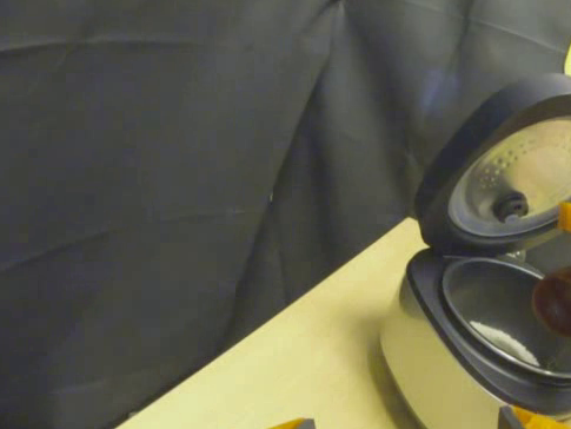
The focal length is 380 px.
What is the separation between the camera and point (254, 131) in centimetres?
81.5

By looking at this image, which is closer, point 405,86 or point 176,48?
point 176,48

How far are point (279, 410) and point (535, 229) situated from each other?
401mm

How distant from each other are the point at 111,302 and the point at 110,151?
1.120 ft

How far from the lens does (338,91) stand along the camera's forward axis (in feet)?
2.860

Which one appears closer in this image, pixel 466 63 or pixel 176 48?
pixel 176 48

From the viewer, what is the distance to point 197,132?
72.5 cm

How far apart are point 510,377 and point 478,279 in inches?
7.80

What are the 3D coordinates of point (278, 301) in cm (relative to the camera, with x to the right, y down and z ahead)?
(-3.0, 29.6, 112.9)

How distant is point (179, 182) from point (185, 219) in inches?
3.78

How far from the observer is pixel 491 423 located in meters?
0.240

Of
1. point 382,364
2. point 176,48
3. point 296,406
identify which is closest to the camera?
point 296,406

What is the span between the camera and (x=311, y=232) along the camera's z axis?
1034 mm

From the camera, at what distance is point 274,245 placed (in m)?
1.059

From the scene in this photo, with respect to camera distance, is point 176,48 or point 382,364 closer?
point 382,364

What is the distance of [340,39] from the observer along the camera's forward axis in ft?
2.729

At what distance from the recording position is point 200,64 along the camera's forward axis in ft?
2.154

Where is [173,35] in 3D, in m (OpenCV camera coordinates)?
(-0.227, -0.355, 0.590)

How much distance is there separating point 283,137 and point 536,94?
0.674 m

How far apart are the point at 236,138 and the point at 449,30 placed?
0.564 m

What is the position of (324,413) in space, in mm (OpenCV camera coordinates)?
(27, 237, 350)

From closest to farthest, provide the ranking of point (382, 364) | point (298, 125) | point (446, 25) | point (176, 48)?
point (382, 364) → point (176, 48) → point (446, 25) → point (298, 125)

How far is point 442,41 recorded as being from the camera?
0.748m
